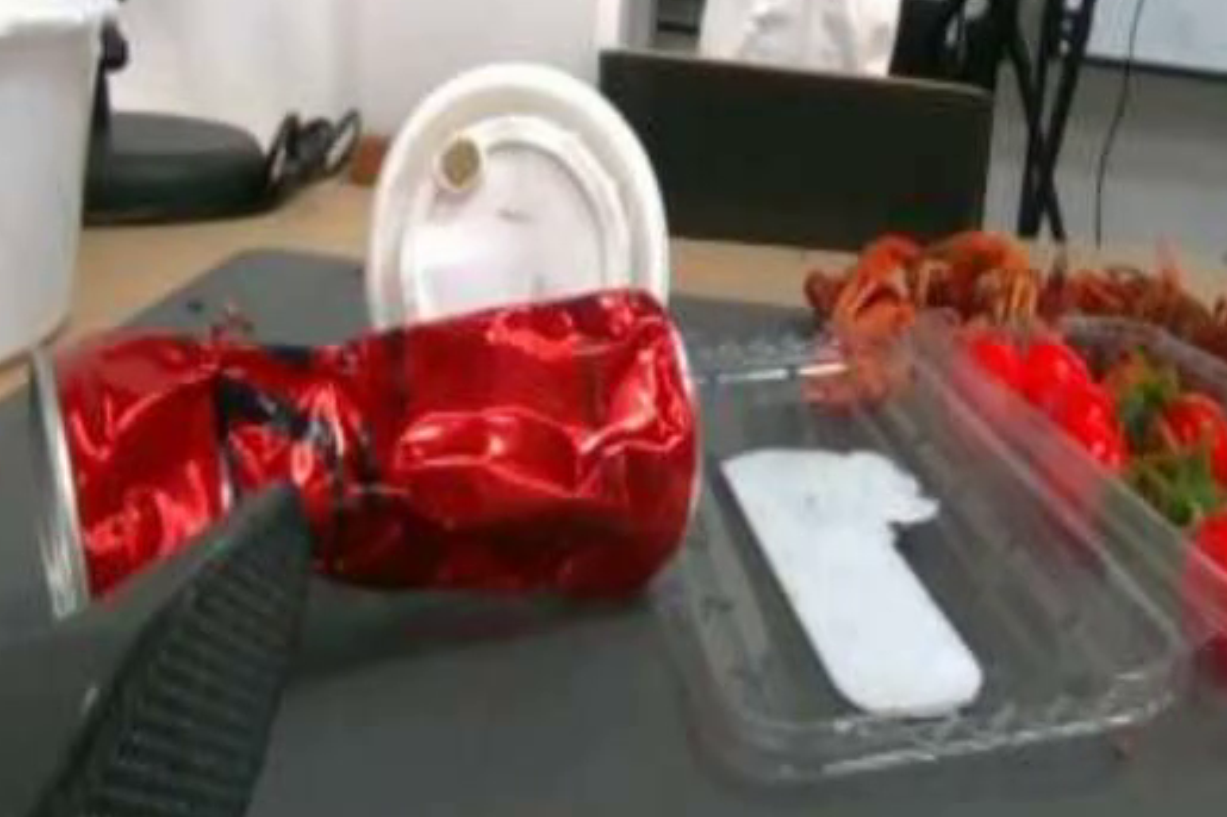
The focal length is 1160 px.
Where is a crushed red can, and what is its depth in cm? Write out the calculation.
Pixel: (491, 451)
Edge pixels: (48, 482), (694, 437)
Span in pixels = √((694 - 48)² + (482 - 437)²) = 648 px
True span ≈ 12.7 cm
Distance = focal length · true span / span in pixels = 1160 · 12.7 / 648 = 22.7 cm
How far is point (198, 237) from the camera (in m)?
0.558
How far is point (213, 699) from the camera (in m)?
0.095
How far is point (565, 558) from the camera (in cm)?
25.8
